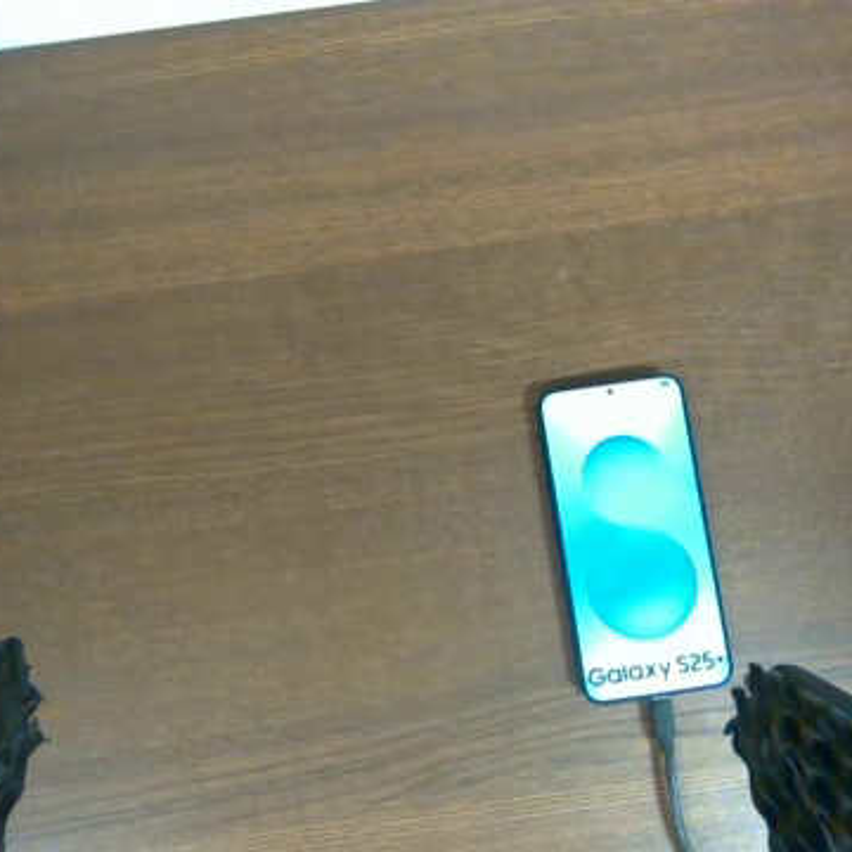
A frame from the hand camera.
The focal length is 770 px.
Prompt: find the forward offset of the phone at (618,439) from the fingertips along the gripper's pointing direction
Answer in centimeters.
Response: 28.1

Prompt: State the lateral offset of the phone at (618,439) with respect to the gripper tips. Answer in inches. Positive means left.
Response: -4.4

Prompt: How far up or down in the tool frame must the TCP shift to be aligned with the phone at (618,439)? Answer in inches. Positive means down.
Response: 4.2

